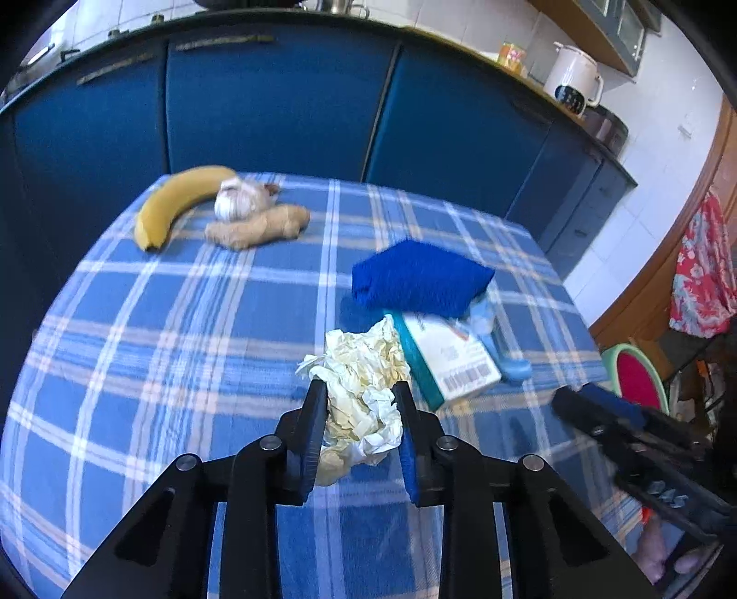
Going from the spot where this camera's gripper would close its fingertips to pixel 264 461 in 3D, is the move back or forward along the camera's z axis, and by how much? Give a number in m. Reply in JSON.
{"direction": "back", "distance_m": 0.065}

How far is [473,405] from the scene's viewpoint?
0.171 metres

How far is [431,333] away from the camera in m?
0.178

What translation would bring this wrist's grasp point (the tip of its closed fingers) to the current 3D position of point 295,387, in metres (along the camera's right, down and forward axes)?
(-0.038, 0.007, 0.026)

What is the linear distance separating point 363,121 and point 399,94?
0.087 metres

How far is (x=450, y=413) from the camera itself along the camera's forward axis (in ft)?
0.540

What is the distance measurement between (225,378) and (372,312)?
0.111m

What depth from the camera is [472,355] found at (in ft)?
0.570

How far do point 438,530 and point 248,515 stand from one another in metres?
0.120

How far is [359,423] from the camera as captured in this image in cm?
10.5

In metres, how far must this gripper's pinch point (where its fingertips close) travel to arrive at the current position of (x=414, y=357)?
0.052

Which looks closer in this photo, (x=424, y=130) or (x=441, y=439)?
(x=441, y=439)

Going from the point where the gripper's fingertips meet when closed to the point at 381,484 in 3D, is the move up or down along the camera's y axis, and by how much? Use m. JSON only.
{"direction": "down", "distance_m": 0.054}

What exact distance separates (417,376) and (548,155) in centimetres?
80.1

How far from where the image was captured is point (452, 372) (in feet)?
0.533

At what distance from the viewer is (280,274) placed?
21.0cm

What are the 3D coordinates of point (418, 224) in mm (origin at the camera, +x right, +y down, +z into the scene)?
(61, -99, 297)

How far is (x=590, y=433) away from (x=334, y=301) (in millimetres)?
188

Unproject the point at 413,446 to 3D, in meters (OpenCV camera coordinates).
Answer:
(0.015, 0.038, 0.075)

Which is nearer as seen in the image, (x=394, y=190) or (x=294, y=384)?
(x=294, y=384)

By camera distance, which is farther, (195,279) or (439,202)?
(439,202)

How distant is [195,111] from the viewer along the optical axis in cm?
31.3

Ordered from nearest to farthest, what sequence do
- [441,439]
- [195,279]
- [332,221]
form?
[441,439]
[195,279]
[332,221]

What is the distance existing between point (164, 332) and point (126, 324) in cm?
3.6

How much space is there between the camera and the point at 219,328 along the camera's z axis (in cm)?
16.9

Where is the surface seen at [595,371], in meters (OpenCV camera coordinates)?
(0.243, 0.059, 0.218)

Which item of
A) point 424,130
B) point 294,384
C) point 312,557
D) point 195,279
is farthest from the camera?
point 424,130
